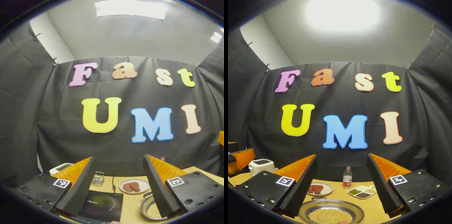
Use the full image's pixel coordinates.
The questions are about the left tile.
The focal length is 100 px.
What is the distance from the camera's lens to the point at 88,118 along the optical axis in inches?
32.65

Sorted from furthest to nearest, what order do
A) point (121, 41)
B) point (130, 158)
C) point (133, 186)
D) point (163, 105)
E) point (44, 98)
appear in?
point (121, 41) → point (44, 98) → point (163, 105) → point (130, 158) → point (133, 186)

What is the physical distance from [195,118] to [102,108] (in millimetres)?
912

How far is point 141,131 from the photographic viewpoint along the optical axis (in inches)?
30.39

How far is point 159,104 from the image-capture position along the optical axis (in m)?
0.81

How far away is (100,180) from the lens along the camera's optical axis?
0.56m

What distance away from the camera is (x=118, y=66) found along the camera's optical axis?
993 millimetres

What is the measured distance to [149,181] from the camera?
0.09 meters

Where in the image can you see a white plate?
(134, 186)

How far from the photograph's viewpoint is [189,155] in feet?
2.03

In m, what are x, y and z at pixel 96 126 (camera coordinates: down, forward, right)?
(0.136, 0.808, -0.131)

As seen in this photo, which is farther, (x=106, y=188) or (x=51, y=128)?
(x=51, y=128)

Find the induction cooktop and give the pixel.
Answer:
[102,203]

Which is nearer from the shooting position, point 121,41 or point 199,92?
point 199,92

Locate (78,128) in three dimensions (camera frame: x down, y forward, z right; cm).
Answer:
(16.4, 81.1, -29.2)

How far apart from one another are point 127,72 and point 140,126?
24.75 inches

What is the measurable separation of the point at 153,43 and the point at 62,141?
2840 mm

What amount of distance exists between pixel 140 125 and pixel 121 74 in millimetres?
598

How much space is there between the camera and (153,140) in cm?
73.7
